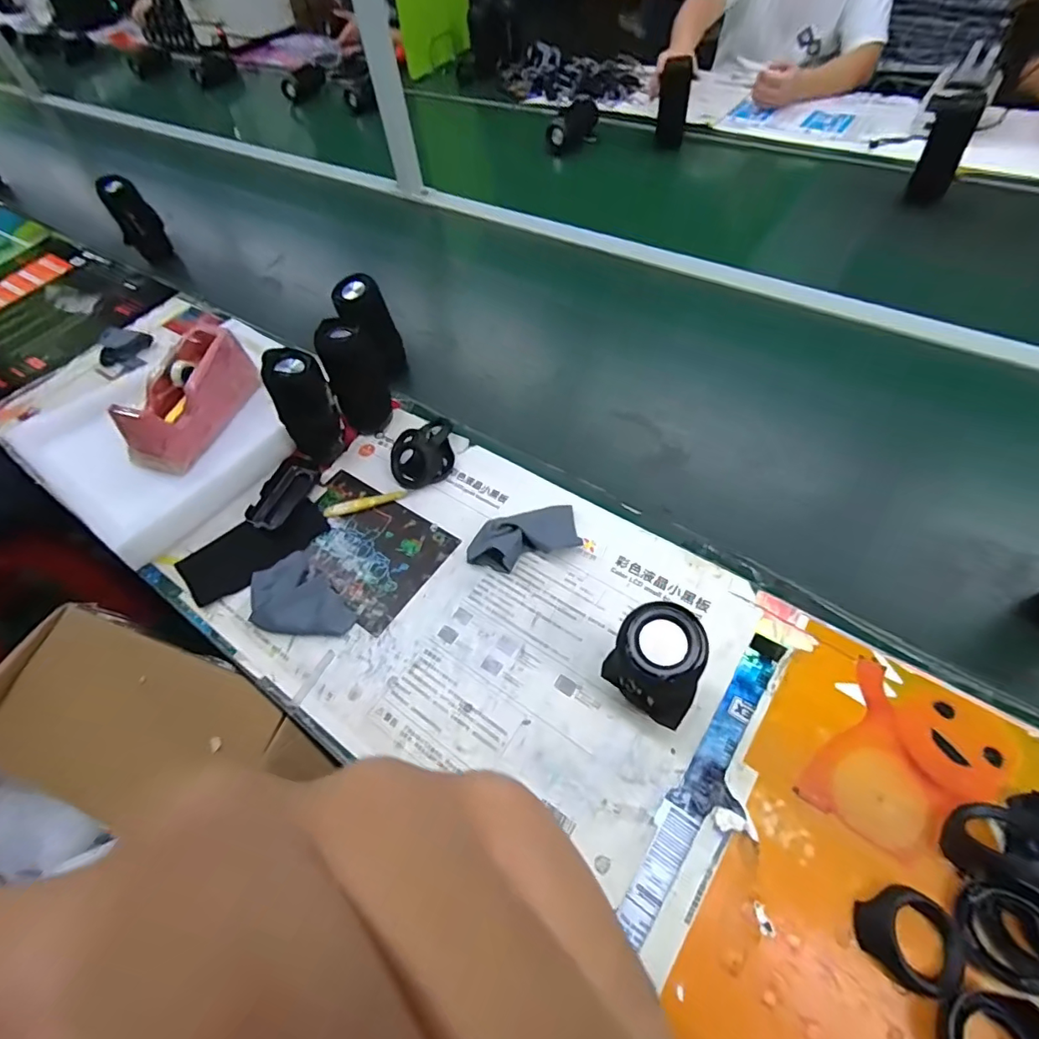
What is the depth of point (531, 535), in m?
0.55
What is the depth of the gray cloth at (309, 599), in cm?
55.2
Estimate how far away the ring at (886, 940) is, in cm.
35.5
